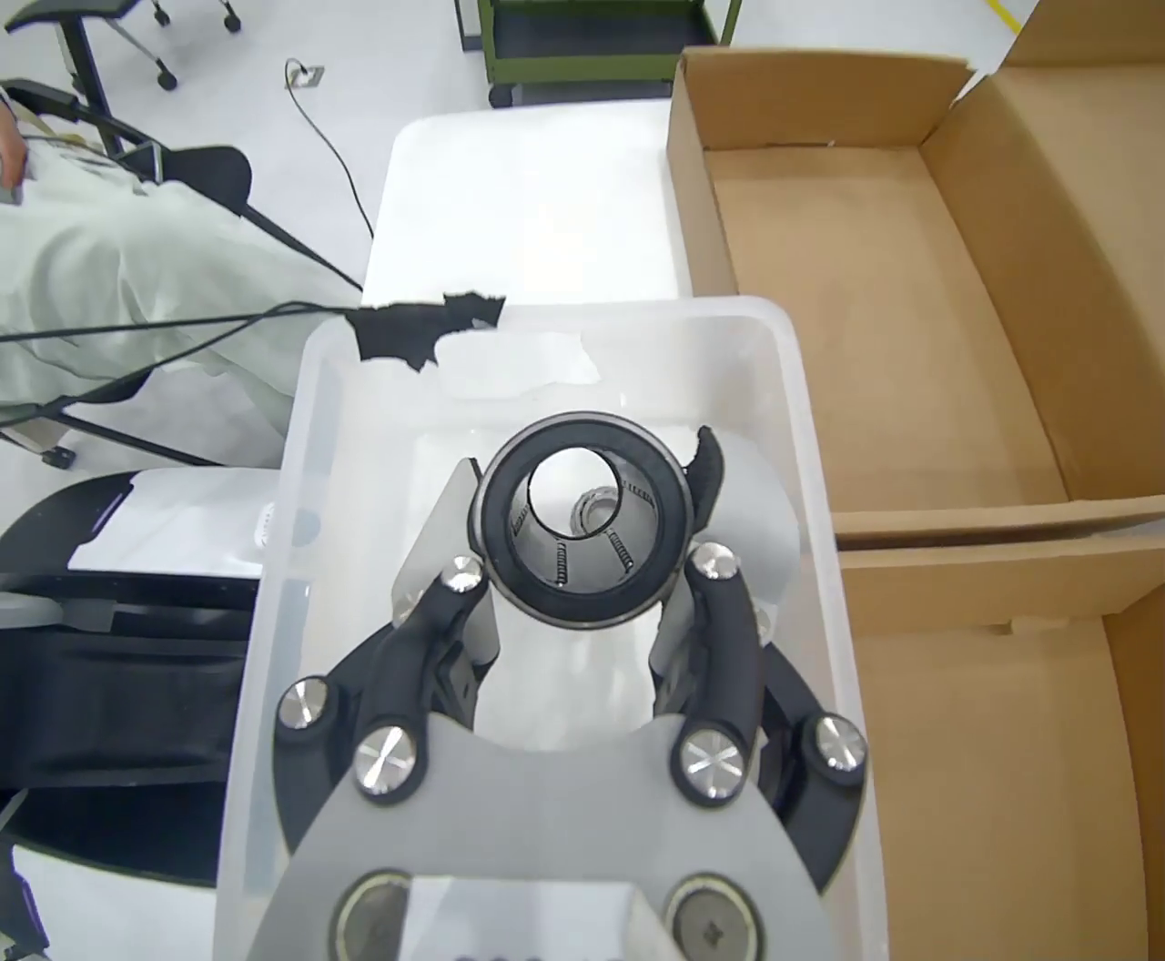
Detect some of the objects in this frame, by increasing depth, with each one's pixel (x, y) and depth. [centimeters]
1. translucent plastic bin: [371, 446], 25.7 cm
2. black office chair: [222, 175], 61.4 cm
3. green metal cart: [524, 41], 109.0 cm

